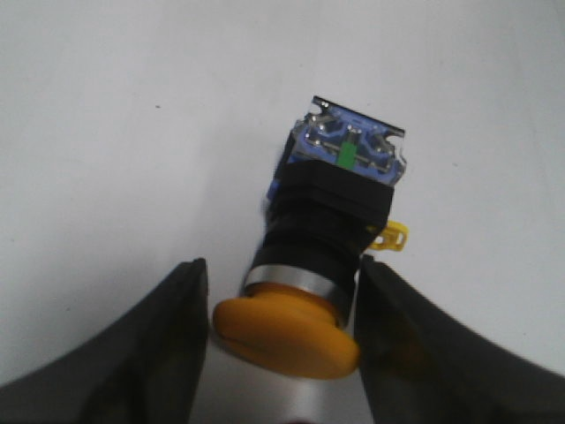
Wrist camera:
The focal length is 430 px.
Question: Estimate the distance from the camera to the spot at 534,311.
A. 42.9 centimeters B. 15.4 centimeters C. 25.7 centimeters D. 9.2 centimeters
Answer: B

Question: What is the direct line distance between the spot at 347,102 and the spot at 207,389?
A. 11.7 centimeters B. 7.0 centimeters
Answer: A

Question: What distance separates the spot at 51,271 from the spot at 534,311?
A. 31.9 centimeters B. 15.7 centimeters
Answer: B

